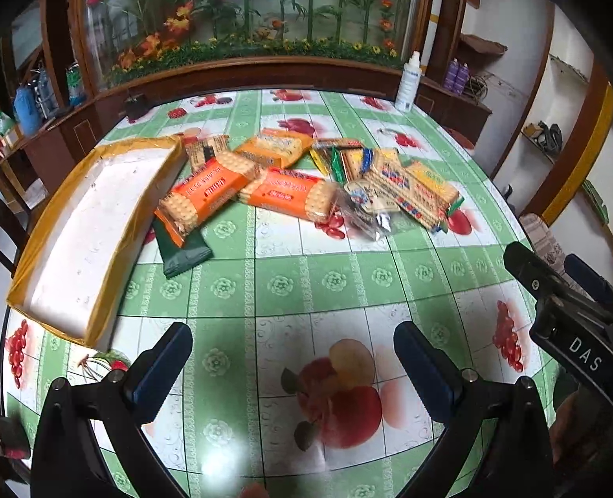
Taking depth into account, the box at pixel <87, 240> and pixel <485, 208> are 22.9 in apart.
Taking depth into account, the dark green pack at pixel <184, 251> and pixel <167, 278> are 1.2 in apart.
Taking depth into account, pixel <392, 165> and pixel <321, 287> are 6.7 in apart.
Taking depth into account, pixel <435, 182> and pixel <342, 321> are 9.6 in apart.
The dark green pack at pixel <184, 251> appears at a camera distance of 8.2 in.
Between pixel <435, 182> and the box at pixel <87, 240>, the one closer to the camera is the box at pixel <87, 240>.
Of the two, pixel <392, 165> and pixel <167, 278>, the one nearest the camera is pixel <167, 278>.
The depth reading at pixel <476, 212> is 12.1 in.
